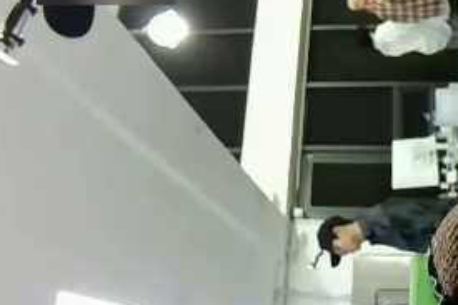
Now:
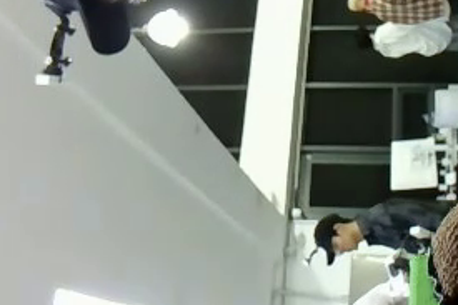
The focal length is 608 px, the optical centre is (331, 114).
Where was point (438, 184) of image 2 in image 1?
[440, 182]
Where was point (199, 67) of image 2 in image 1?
[199, 68]
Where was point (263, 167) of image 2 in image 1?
[265, 167]
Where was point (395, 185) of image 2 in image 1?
[396, 184]
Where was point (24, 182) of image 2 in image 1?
[24, 184]
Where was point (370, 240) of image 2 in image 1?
[372, 240]
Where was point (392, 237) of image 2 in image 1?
[393, 237]
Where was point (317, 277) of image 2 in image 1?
[319, 277]
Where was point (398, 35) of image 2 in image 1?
[399, 34]
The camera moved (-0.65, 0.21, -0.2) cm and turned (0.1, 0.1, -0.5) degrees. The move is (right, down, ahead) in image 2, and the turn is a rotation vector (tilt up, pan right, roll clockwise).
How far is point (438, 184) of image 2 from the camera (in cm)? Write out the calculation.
Match in image 1: (440, 182)
Lens distortion: small
Corrected for the turn = (440, 182) rotated by (-0.1, -0.1, 0.5) degrees = (438, 184)
Shift in x = 438 - 438 = 0 px, too small to triangulate
Depth ≈ 513.0 cm
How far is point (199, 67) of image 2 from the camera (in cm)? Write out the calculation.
Match in image 1: (199, 68)
Lens distortion: small
Corrected for the turn = (199, 68) rotated by (-0.1, -0.1, 0.5) degrees = (198, 68)
Shift in x = 198 - 199 = -1 px, too small to triangulate
Depth ≈ 659.1 cm
